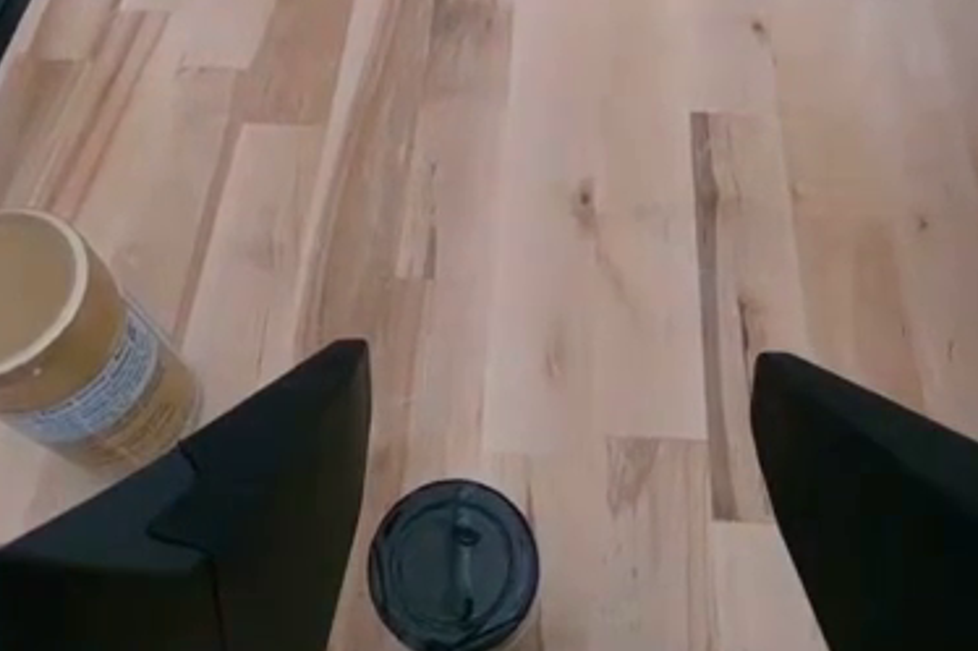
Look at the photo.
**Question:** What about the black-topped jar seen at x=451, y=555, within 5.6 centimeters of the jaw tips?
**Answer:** No.

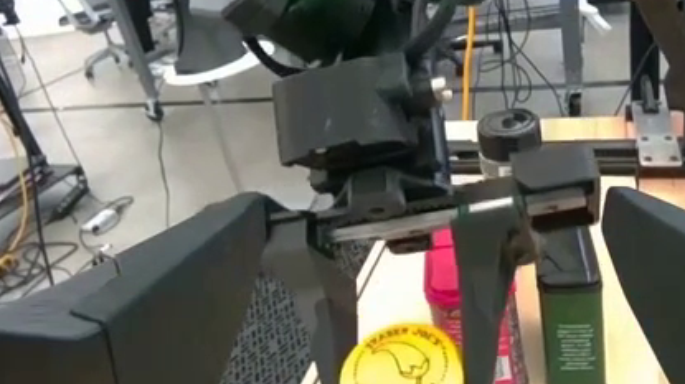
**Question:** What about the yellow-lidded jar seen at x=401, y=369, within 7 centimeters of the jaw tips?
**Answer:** No.

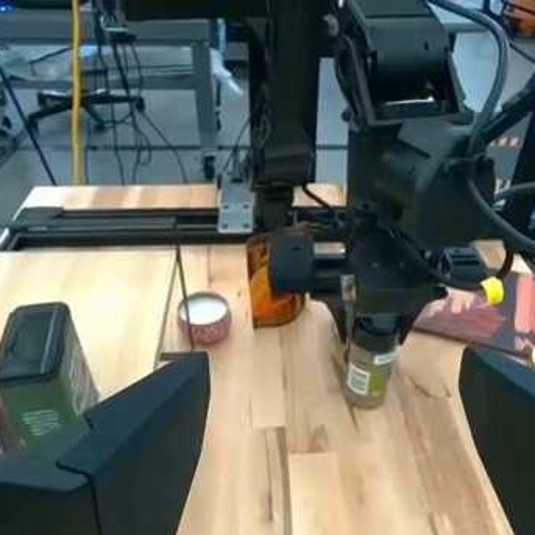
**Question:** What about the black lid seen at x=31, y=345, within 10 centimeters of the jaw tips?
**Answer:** No.

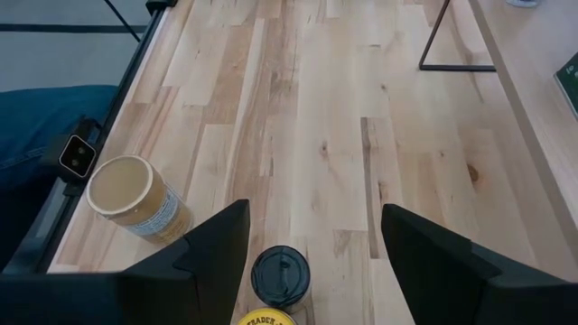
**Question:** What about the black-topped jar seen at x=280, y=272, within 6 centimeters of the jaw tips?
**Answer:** No.

